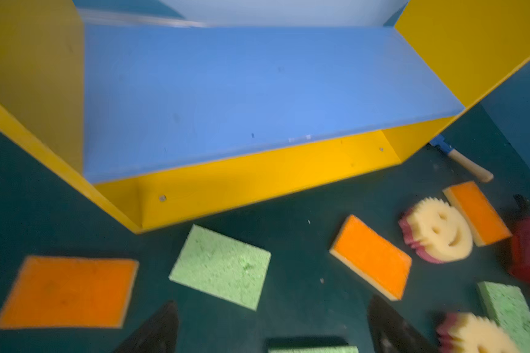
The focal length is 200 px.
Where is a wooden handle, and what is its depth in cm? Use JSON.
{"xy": [482, 174], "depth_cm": 45.2}
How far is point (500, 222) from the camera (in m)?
0.414
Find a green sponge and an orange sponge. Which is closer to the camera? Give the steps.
Green sponge: at (221, 266), depth ≈ 27.2 cm
Orange sponge: at (380, 263), depth ≈ 32.0 cm
Comparison: 27.2 < 32.0
Closer to the camera: green sponge
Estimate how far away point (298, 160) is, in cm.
38.2
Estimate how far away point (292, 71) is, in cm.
27.7
